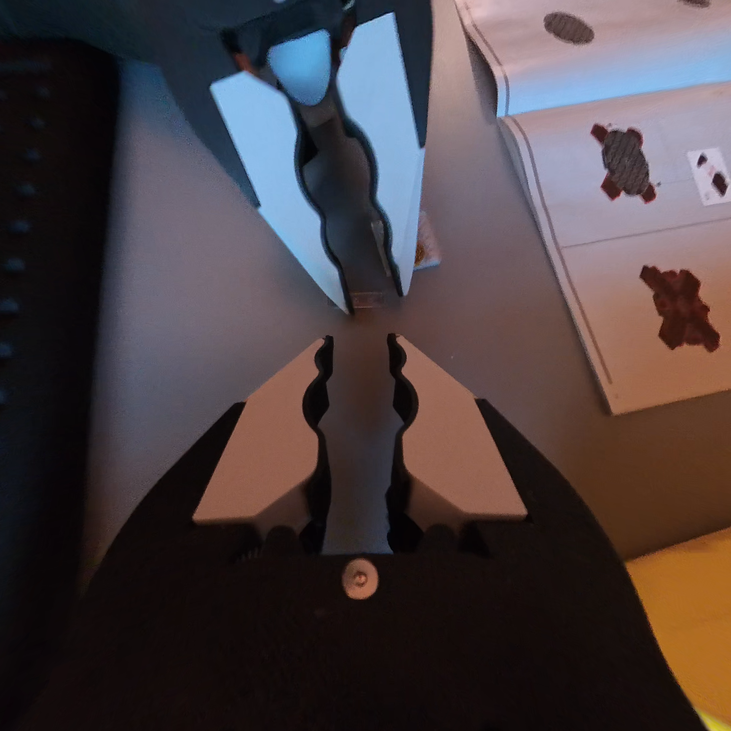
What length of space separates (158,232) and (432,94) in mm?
196

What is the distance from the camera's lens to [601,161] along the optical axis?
192 millimetres

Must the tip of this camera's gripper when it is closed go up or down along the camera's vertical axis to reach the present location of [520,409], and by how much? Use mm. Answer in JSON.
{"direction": "down", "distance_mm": 36}

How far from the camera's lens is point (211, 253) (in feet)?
0.57

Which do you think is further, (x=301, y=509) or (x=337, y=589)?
(x=301, y=509)

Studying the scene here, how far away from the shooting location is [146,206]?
180mm

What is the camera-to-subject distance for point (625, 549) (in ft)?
0.48

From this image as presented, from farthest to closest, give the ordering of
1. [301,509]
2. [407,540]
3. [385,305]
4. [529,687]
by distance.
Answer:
[385,305]
[407,540]
[301,509]
[529,687]

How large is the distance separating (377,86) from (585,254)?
14.6 cm

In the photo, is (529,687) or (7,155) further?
(7,155)

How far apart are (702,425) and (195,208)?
30.5 cm

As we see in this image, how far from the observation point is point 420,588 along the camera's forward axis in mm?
49

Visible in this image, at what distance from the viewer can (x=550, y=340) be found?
0.556 feet

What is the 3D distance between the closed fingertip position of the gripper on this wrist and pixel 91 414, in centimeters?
14.1

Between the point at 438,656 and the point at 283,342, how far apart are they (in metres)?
0.14

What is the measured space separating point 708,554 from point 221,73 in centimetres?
27.2

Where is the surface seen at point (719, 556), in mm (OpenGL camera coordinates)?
(148, -80, -128)

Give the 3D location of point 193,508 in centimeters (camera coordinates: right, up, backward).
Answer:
(-3.6, -3.0, -6.5)

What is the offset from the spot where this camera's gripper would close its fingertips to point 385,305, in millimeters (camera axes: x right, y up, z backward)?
(13, 20, -18)

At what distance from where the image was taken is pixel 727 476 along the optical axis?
6.14 inches

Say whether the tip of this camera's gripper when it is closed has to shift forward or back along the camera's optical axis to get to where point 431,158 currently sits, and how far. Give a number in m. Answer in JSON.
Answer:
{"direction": "forward", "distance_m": 0.040}

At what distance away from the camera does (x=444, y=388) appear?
99mm

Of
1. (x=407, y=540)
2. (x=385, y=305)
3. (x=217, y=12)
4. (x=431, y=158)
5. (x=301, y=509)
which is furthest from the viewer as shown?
(x=431, y=158)

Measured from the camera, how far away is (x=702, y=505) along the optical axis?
153 mm

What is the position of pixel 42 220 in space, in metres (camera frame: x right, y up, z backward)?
(-0.163, 0.073, -0.154)

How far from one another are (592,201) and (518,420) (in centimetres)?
14.4
